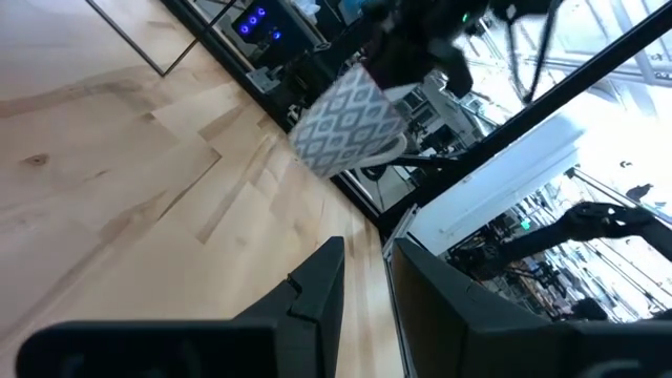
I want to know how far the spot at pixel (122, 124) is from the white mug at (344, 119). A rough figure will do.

20 cm

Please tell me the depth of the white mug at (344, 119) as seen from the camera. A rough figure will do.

32 cm

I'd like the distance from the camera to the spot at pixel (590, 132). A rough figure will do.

312 cm

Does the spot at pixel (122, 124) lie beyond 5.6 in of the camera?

yes

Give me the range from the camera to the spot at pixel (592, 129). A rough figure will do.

310 cm

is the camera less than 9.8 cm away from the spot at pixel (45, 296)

no

